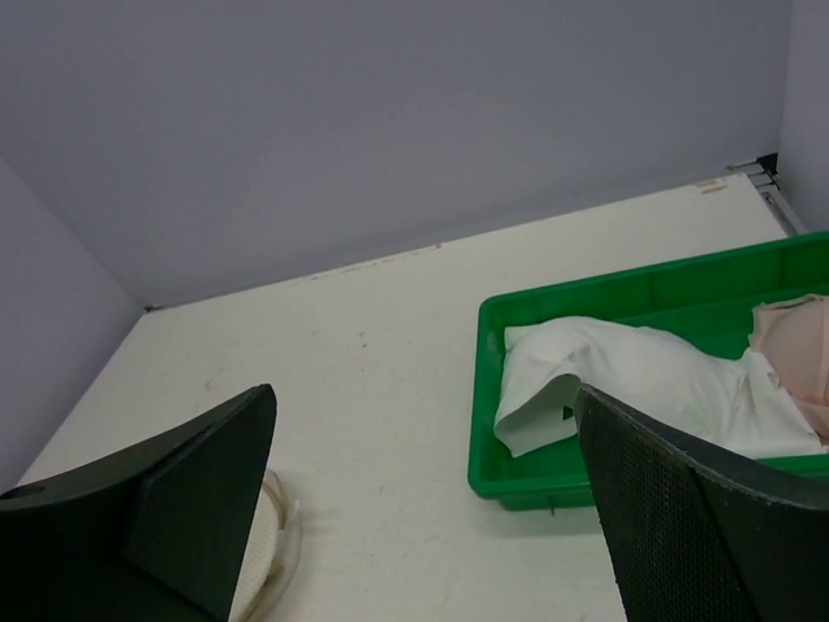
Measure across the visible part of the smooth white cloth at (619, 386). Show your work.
Real span ≈ 23.2 cm
Edge pixels: (502, 386), (781, 388)
Apparent span = √((781 − 502)² + (388 − 386)²) = 279 px
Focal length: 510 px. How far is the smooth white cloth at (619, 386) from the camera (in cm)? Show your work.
Depth = focal length × real span ÷ apparent span = 510 × 23.2 ÷ 279 = 42.4 cm
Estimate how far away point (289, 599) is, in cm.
47.8
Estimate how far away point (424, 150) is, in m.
0.769
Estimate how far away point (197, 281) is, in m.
1.021
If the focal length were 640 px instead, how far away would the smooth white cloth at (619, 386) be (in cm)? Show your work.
Depth = focal length × real span ÷ apparent span = 640 × 23.2 ÷ 279 = 53.2 cm
